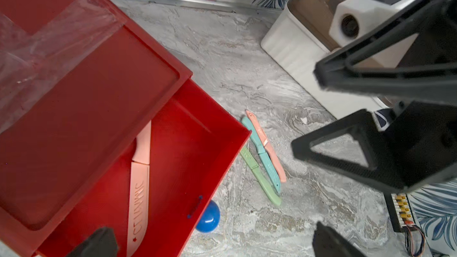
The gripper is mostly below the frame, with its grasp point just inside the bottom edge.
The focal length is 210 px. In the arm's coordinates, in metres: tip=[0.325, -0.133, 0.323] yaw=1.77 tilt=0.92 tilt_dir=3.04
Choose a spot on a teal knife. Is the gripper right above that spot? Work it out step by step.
Teal knife: at (266, 161)
Spot straight below the gripper: (174, 228)
Offset right in the picture ≈ 0.238 m
Offset up in the picture ≈ 0.111 m
Picture right, in the arm's axes = (cos(yaw), sin(yaw)) = (cos(1.77), sin(1.77)) = (-0.198, 0.980)
Picture up, in the arm's axes = (-sin(yaw), cos(yaw)) = (-0.980, -0.198)
Move = offset right × picture right + offset up × picture up = 0.238 × (-0.198, 0.980) + 0.111 × (-0.980, -0.198) = (-0.156, 0.211) m
Goal = tip + move = (0.325, -0.133) + (-0.156, 0.211) = (0.169, 0.078) m
Length of the move = √((-0.156)² + 0.211²) = 0.262 m
Lined up (within 0.02 m)? 0.262 ≥ 0.02, so no
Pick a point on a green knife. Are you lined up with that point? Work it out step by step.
Green knife: at (266, 183)
Spot straight below the gripper: (174, 228)
Offset right in the picture ≈ 0.233 m
Offset up in the picture ≈ 0.065 m
Picture right, in the arm's axes = (cos(yaw), sin(yaw)) = (cos(1.77), sin(1.77)) = (-0.198, 0.980)
Picture up, in the arm's axes = (-sin(yaw), cos(yaw)) = (-0.980, -0.198)
Move = offset right × picture right + offset up × picture up = 0.233 × (-0.198, 0.980) + 0.065 × (-0.980, -0.198) = (-0.110, 0.215) m
Goal = tip + move = (0.325, -0.133) + (-0.110, 0.215) = (0.215, 0.082) m
Length of the move = √((-0.110)² + 0.215²) = 0.242 m
Lined up (within 0.02 m)? 0.242 ≥ 0.02, so no
